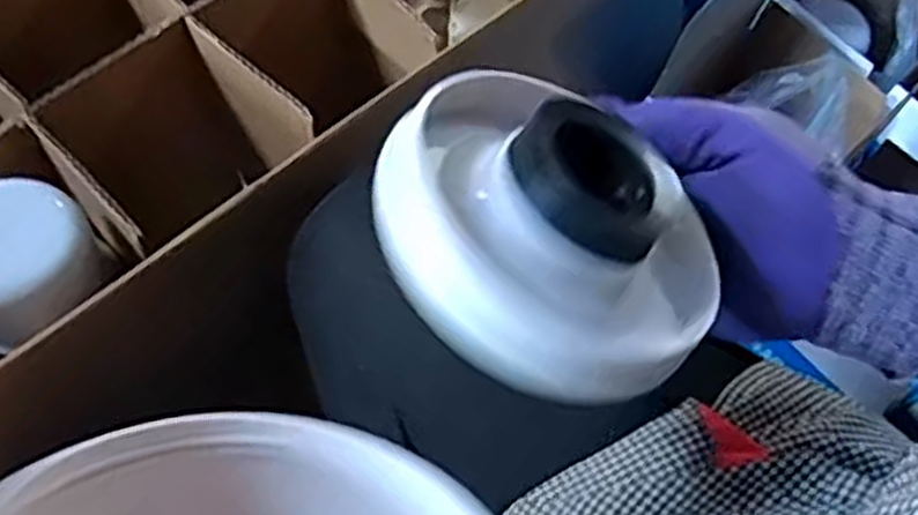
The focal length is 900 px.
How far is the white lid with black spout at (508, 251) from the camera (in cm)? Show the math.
Edges: (376, 236), (708, 236)
Physical size: about 11.2 cm
Size in the image = 708 - 376 = 332 px
Depth = focal length * physical size / size in the image = 900 * 11.2 / 332 = 30.4 cm
